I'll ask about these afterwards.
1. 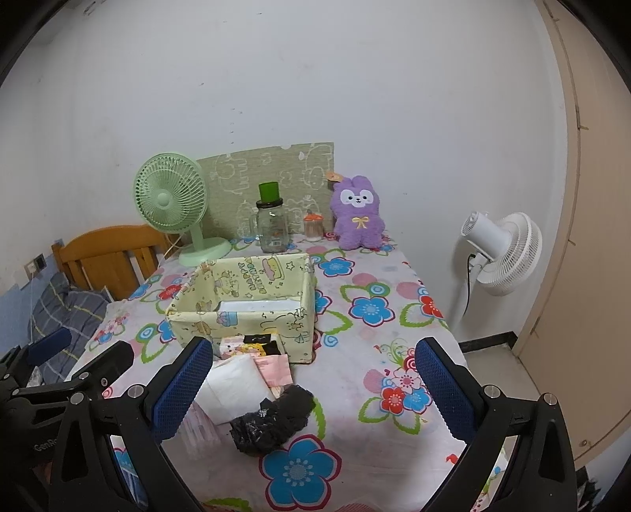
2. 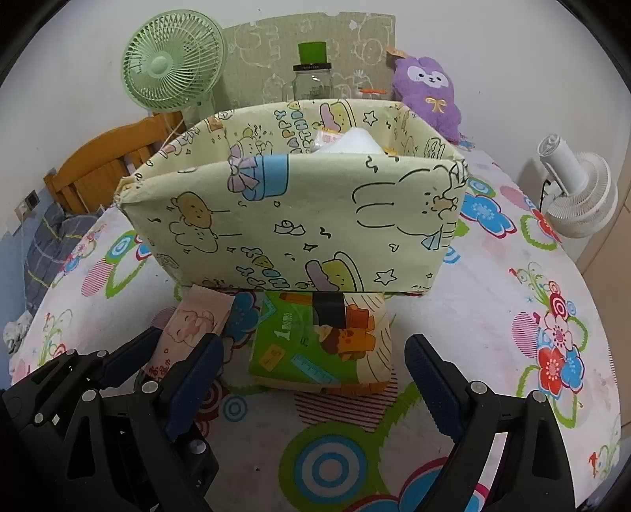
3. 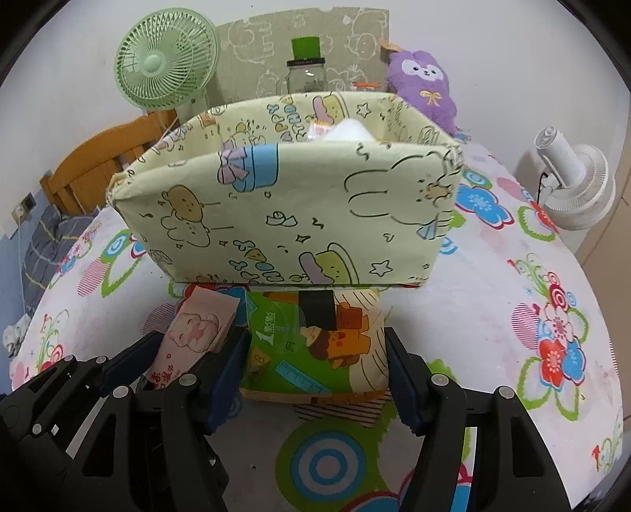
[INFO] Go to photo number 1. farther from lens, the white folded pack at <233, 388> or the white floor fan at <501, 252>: the white floor fan
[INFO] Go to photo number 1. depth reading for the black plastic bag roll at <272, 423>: 0.214 m
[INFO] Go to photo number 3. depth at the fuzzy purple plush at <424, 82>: 0.325 m
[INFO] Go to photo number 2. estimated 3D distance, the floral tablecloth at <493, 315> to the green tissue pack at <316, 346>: 0.131 m
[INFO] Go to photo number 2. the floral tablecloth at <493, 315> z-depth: 0.139 m
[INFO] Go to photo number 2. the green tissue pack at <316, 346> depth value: 0.118 m
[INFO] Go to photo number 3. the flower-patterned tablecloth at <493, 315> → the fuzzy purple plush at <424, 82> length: 0.443 m
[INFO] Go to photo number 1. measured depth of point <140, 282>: 0.876 m
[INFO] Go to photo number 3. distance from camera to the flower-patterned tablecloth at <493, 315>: 0.133 m
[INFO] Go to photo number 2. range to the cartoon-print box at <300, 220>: 0.115 m
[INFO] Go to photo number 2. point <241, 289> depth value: 0.174 m
